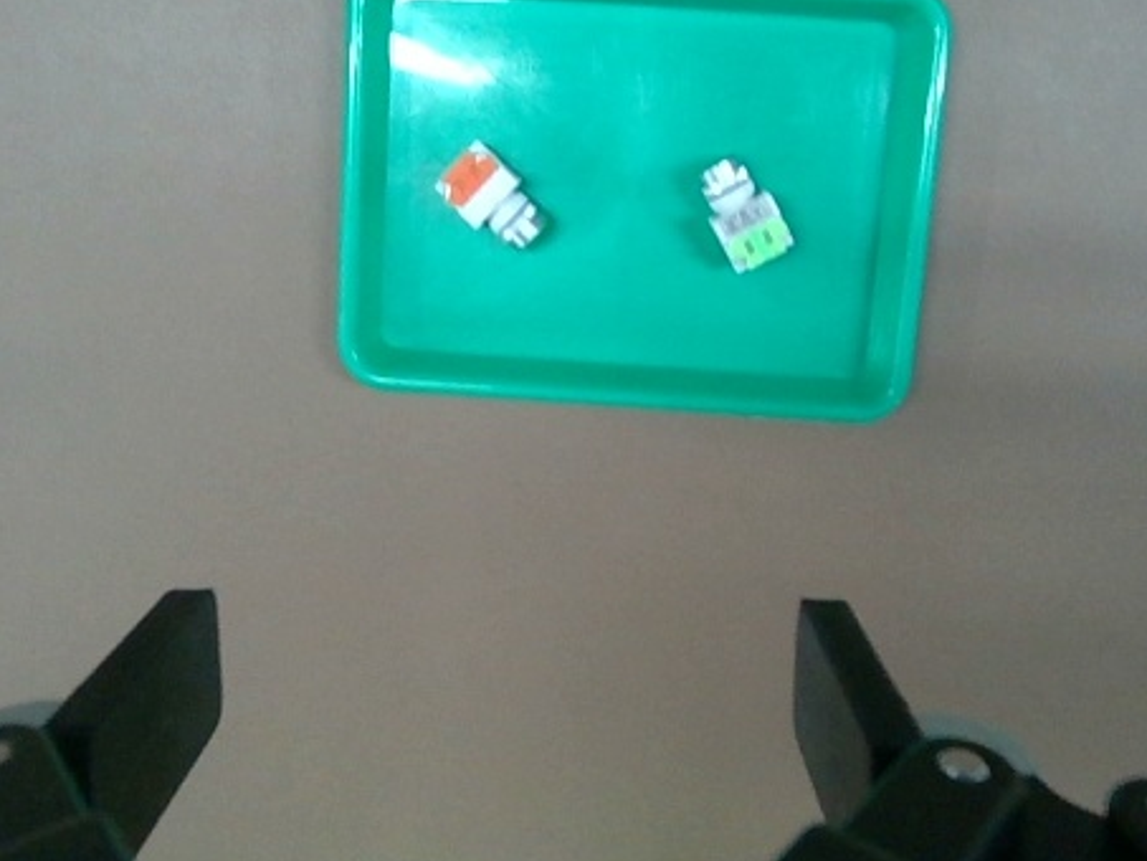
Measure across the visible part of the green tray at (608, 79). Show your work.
Physical span ~ 33.6 cm
Opposite edges: (345, 167), (931, 203)
Span in pixels = sqrt((931 - 345)**2 + (203 - 167)**2) = 587 px
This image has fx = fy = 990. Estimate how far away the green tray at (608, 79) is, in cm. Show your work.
Depth = focal length * physical span / span in pixels = 990 * 33.6 / 587 = 56.7 cm
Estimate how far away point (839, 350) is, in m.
0.597
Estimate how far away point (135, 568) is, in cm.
62.7
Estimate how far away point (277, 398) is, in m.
0.608
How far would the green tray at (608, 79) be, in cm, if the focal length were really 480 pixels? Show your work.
Depth = focal length * physical span / span in pixels = 480 * 33.6 / 587 = 27.5 cm
